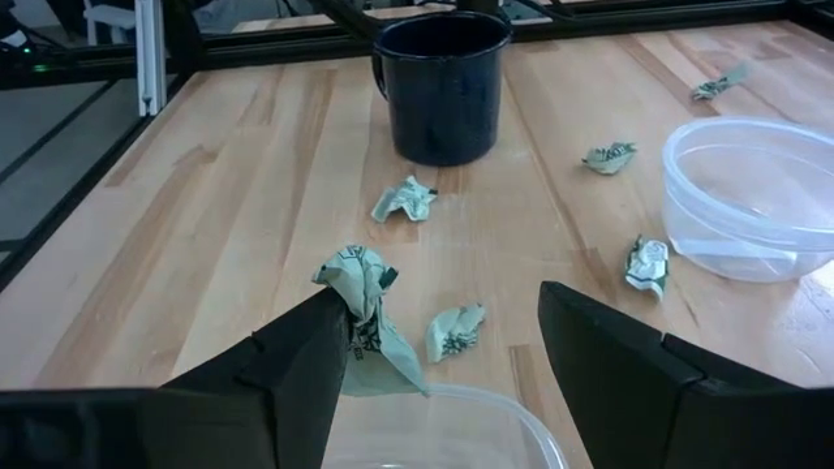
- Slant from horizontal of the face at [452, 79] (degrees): 85
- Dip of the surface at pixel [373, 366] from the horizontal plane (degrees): 77
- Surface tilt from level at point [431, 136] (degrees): 89
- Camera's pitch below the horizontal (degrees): 44
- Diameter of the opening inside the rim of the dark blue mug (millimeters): 85
